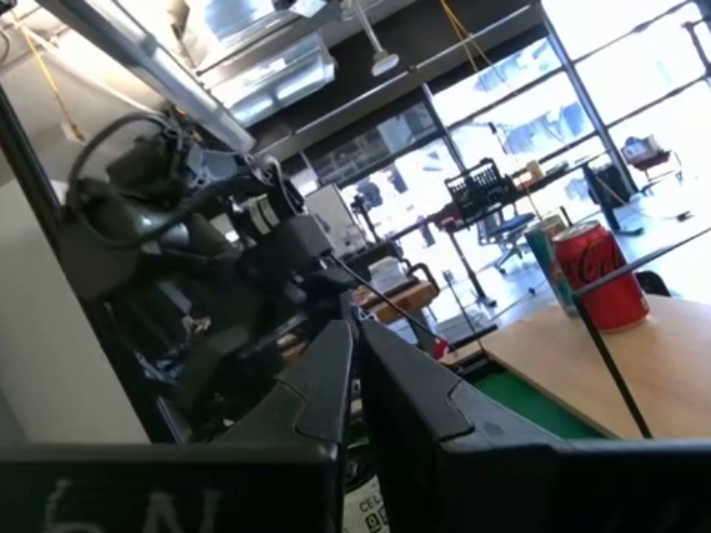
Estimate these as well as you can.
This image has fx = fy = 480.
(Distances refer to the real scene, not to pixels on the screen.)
1. Length of the straight line joining point (x=513, y=259) and point (x=461, y=508)?
4.46 meters
2. From the camera's point of view, how much farther is point (x=599, y=28) than point (x=76, y=499)?
4.04 meters
3. In terms of distance from the camera, does point (x=513, y=259) exceed point (x=461, y=508)? Answer yes or no.
yes
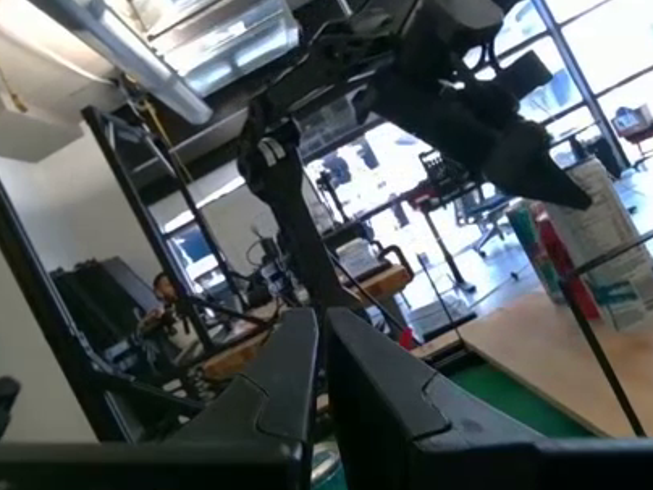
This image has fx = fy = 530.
4. Length of the straight line joining point (x=231, y=99) and point (x=240, y=414)?
4.49 meters
5. From the camera's point of view, how much farther is point (x=474, y=18) than point (x=240, y=414)?
0.35 meters
6. In terms of distance from the camera, does point (x=390, y=225) exceed point (x=49, y=371)? Answer yes or no.
yes
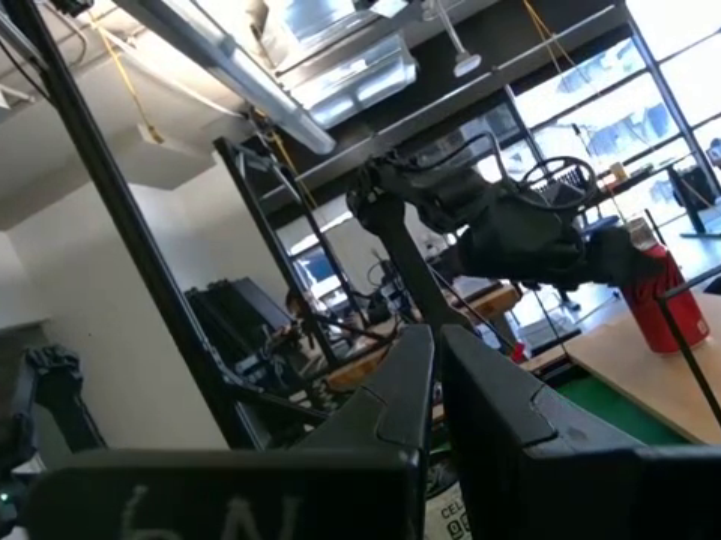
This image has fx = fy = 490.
7. Length of the straight line joining point (x=113, y=317) and point (x=77, y=278)?
0.40 meters
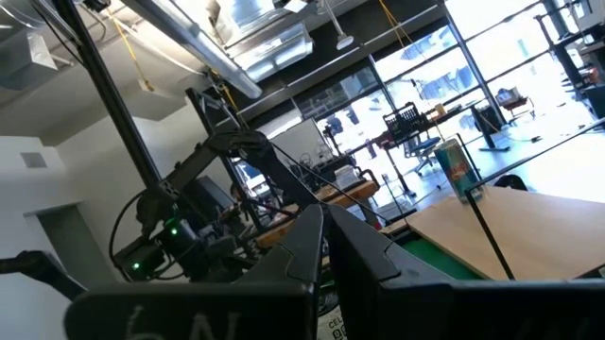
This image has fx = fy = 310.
8. Length of the straight line joining point (x=527, y=94) and point (x=25, y=53)?
5.24 meters
